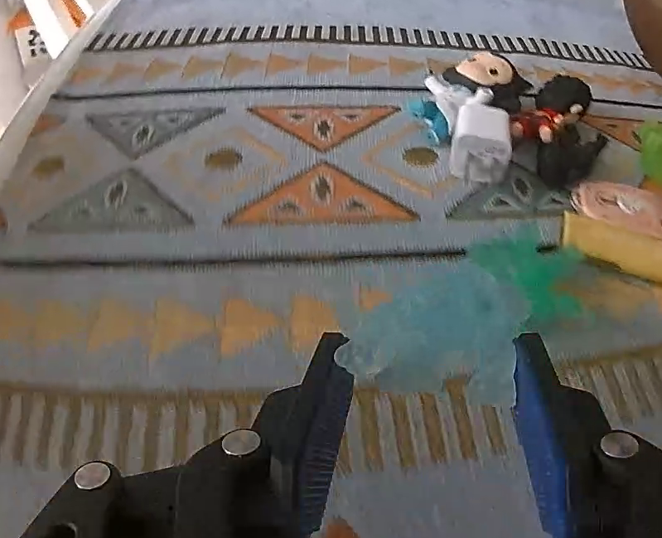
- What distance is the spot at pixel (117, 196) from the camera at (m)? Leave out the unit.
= 0.223
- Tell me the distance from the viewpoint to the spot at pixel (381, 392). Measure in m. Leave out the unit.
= 0.170
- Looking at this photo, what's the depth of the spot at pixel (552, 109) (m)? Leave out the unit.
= 0.253
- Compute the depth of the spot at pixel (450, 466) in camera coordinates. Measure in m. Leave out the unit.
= 0.153
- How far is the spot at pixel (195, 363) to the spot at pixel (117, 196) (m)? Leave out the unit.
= 0.097
